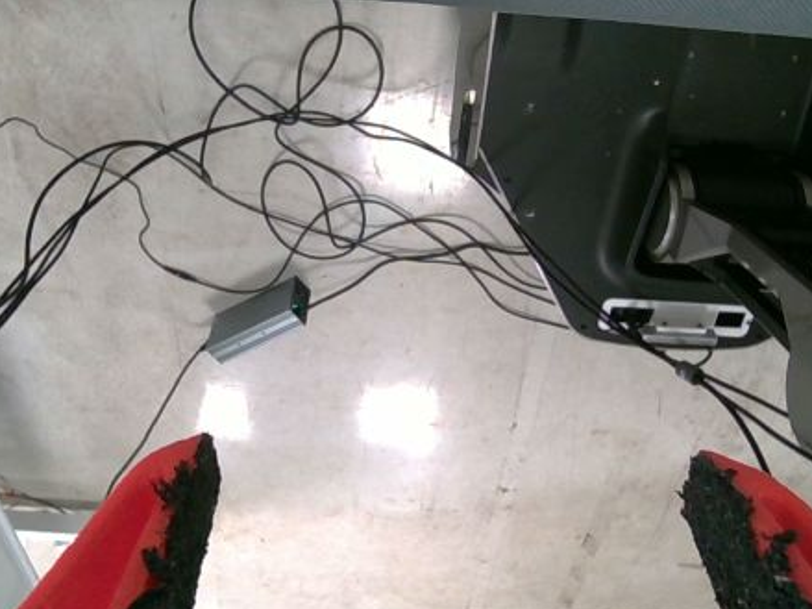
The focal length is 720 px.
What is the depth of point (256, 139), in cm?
120.0
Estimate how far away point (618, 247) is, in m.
0.930
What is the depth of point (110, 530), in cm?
7.5
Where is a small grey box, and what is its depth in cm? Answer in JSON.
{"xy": [272, 311], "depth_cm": 133.9}
